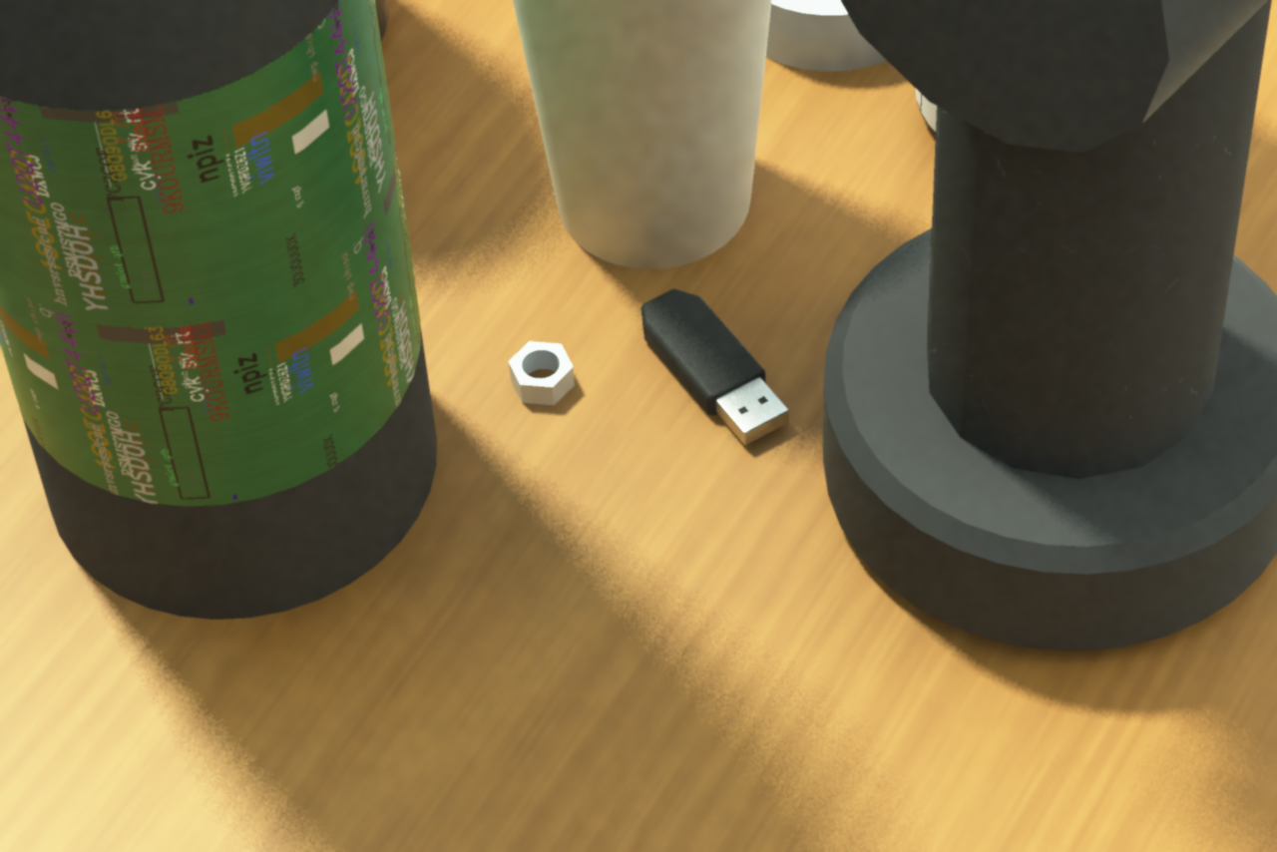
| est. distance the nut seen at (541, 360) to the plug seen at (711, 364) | 1.6 inches |
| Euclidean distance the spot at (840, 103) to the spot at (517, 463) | 5.3 inches |
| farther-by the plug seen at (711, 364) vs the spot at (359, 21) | 4.8 inches |
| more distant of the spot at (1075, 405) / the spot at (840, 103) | the spot at (840, 103) |
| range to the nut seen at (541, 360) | 28.9 inches |
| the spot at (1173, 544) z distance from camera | 25.8 inches |
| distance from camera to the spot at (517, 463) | 28.3 inches |
